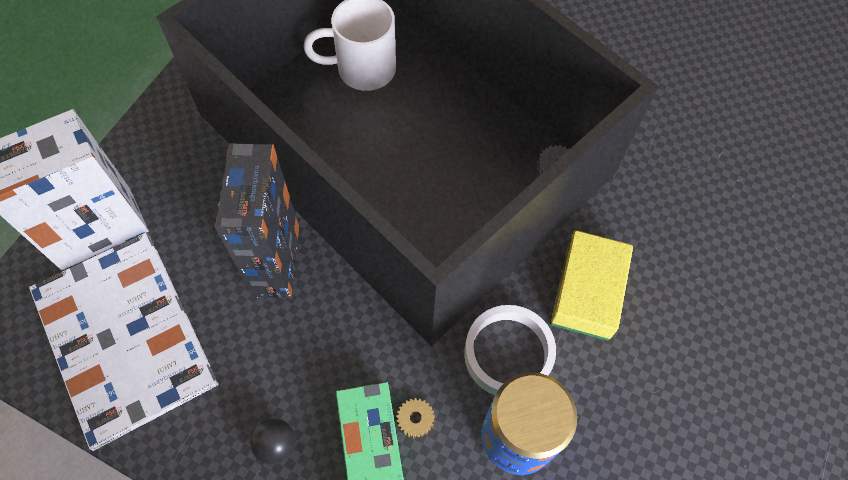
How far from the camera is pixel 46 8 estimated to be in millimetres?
1731

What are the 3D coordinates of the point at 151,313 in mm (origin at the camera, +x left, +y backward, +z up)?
(285, -763, -77)

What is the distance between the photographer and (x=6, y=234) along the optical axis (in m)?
1.478

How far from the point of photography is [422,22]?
933mm

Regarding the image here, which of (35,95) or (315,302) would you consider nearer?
(315,302)

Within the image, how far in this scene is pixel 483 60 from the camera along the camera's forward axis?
88.4cm

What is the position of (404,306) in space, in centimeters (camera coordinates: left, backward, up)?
(2.0, -73.8, -6.7)

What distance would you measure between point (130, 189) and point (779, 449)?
0.747 m

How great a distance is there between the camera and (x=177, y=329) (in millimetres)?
756

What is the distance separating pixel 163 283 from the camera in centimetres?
77.8

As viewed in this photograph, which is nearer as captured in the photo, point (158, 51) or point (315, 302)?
point (315, 302)

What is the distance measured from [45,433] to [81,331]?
69.4cm

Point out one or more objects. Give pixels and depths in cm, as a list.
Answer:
- mug [360, 57]: 84.2 cm

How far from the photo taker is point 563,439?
2.023 feet

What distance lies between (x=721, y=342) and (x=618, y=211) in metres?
0.180

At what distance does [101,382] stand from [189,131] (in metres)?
0.310

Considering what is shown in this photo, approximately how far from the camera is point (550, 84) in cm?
81.2

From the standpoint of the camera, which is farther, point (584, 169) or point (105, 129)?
point (105, 129)
